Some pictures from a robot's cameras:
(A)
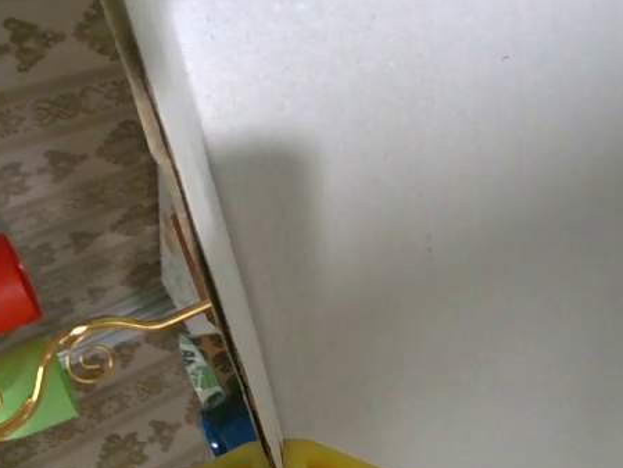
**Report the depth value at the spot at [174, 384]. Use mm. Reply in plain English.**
The depth of the spot at [174, 384] is 793mm.

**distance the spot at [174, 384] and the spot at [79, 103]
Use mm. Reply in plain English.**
The distance from the spot at [174, 384] to the spot at [79, 103] is 470mm.

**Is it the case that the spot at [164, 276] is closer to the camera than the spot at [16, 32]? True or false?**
False.

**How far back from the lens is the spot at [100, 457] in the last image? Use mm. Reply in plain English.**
Measured from the camera, the spot at [100, 457] in the last image is 716mm away.

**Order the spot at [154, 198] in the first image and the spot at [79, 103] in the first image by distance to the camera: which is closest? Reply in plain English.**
Of the spot at [154, 198] in the first image and the spot at [79, 103] in the first image, nearest the camera position is the spot at [79, 103] in the first image.

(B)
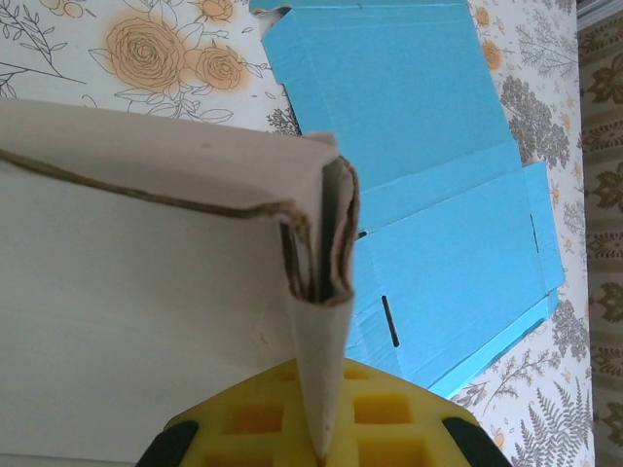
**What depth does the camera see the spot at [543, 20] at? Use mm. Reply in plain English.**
The distance between the lens and the spot at [543, 20] is 435mm.

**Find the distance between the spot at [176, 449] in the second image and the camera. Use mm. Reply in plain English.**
Looking through the camera, the spot at [176, 449] in the second image is about 57mm away.

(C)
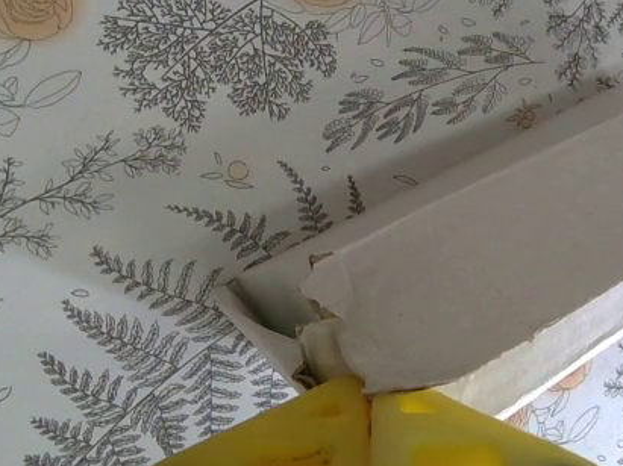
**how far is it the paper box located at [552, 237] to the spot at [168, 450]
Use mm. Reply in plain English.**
Going straight from the paper box located at [552, 237] to the spot at [168, 450] covers 162mm.

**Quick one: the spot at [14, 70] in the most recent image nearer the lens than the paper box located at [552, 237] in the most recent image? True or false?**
False.

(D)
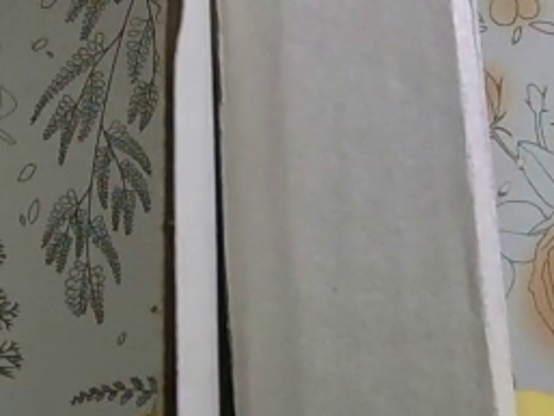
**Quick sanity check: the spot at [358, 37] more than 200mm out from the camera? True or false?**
False.

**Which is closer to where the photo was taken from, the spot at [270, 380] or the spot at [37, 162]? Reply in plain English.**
The nearer to the camera, of the spot at [270, 380] and the spot at [37, 162], is the spot at [270, 380].

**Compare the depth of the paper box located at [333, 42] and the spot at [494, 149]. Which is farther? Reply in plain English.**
Looking at the paper box located at [333, 42] and the spot at [494, 149], the one further back is the spot at [494, 149].

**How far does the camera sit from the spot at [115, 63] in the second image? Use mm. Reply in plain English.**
Relative to the camera, the spot at [115, 63] in the second image sits at a depth of 202mm.

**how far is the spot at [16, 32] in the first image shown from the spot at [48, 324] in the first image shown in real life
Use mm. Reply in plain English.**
A straight line from the spot at [48, 324] in the first image shown to the spot at [16, 32] in the first image shown would be 465mm long.

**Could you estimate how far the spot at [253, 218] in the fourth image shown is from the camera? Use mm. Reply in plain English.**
The distance from the camera to the spot at [253, 218] in the fourth image shown is 74mm.

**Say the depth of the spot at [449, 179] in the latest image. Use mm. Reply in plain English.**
The camera sees the spot at [449, 179] in the latest image at a depth of 74mm.

